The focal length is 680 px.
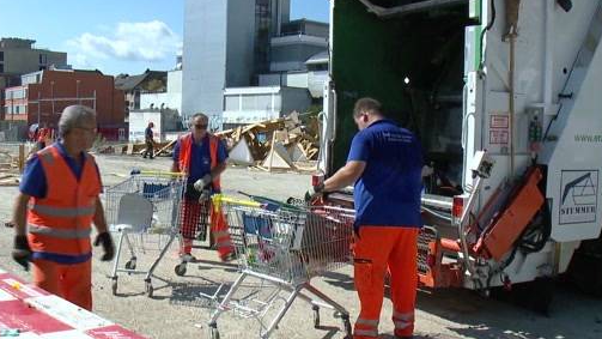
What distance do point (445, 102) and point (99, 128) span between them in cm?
5939

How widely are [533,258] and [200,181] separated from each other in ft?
11.2

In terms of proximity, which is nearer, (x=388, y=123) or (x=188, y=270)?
(x=388, y=123)

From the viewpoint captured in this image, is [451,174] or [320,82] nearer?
[451,174]

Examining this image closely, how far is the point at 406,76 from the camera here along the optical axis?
803 cm

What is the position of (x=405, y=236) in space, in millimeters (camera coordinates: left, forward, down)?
(-793, 5250, 511)

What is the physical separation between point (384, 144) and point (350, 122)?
240cm

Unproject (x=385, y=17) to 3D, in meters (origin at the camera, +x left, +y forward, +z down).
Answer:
(-0.94, 7.66, -1.69)

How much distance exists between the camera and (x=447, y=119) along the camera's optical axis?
318 inches

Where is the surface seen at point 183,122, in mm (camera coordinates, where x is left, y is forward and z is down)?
(10720, 61972, -4268)

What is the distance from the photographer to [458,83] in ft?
26.3

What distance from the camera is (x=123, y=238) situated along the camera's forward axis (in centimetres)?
734

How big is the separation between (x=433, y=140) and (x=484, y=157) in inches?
105

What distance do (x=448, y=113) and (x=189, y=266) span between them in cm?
350

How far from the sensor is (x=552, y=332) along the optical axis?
5.90 m

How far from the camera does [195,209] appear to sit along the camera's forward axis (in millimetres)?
7463

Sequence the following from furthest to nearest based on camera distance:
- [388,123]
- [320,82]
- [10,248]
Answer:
[320,82] → [10,248] → [388,123]

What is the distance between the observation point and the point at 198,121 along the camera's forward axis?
7925 mm

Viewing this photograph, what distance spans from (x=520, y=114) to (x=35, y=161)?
3950 mm

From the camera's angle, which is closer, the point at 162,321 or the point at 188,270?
the point at 162,321

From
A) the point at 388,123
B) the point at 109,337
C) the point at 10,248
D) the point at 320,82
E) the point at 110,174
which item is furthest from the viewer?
the point at 320,82

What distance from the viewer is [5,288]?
3.66 metres

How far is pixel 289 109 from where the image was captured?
54717mm
